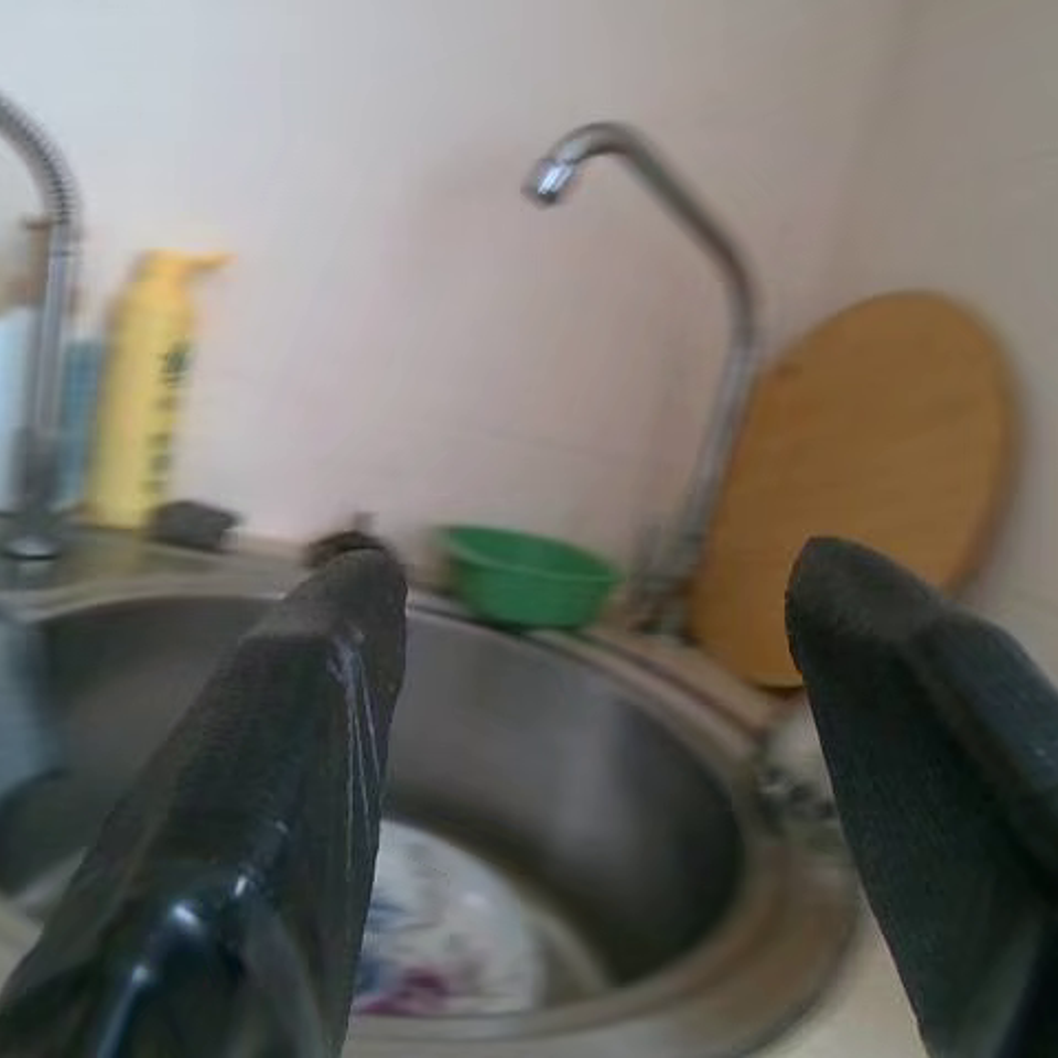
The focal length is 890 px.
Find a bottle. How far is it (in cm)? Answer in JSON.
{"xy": [150, 331], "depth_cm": 58.2}
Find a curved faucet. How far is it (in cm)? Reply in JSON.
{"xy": [668, 571], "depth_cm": 65.7}
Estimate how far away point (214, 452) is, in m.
0.646
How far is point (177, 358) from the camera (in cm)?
59.9
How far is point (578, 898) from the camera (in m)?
0.525
